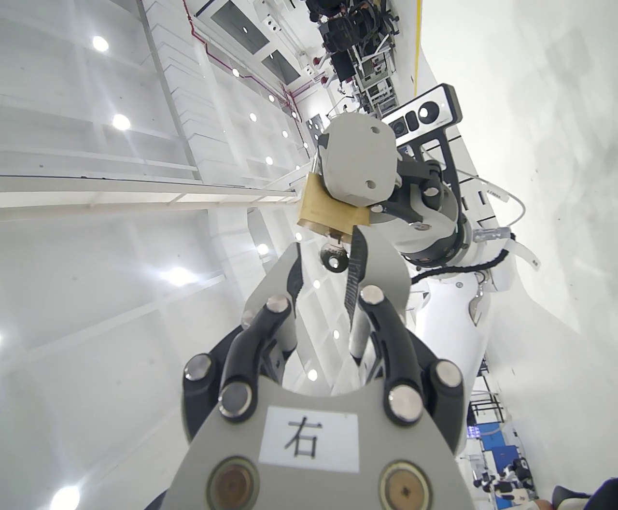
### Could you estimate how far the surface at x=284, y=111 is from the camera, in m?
7.097 m

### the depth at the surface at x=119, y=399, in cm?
231.3 cm

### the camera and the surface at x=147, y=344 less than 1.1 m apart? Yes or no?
No

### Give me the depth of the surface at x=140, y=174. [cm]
330.1 cm

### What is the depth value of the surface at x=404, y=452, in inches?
2.2 in

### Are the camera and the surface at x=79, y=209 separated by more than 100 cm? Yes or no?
Yes

